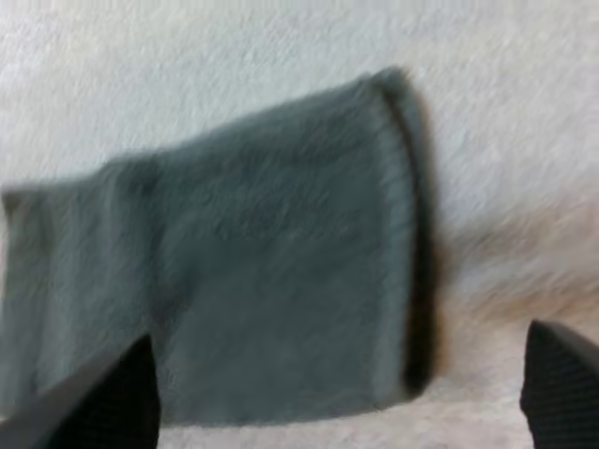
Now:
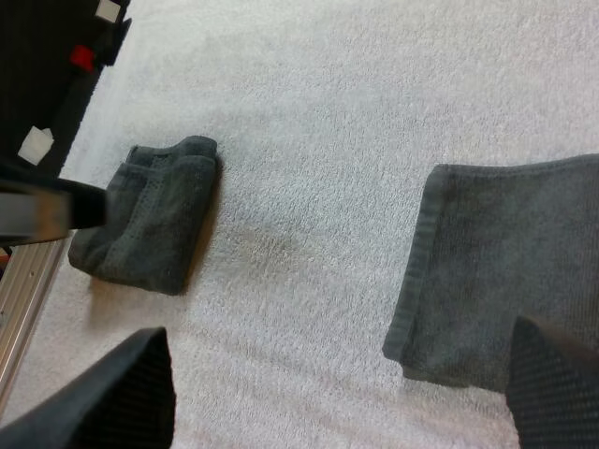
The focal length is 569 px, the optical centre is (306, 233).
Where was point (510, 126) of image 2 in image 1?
[248, 54]
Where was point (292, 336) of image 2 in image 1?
hidden
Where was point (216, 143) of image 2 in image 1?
out of view
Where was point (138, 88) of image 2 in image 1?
out of view
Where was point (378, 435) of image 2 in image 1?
out of view
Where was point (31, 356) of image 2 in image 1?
out of view
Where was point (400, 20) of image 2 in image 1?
out of view
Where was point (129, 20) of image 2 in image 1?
out of view
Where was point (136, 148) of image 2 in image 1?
out of view
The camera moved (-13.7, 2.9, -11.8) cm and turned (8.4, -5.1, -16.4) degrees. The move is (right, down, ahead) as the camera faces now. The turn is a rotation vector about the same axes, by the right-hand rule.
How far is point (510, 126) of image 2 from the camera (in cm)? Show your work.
Match in image 1: (248, 54)
Lens distortion: small
Without the rotation = (248, 54) rotated by (-8.4, 5.1, 16.4) degrees = (339, 140)
Shift in x = 339 - 510 = -171 px
Pixels from centre = 339 - 306 = 33 px
Depth = (focal length · move right - pixels from centre · move ahead) / shift = (569 · (-13.7) - 33 · (-11.8)) / (-171) = (-7795.3 - (-389.4)) / (-171) = -7405.9 / (-171) = 43.3 cm
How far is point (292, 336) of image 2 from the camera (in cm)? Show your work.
Match in image 1: hidden, so can't triangulate
Estimated depth ≈ 46.8 cm
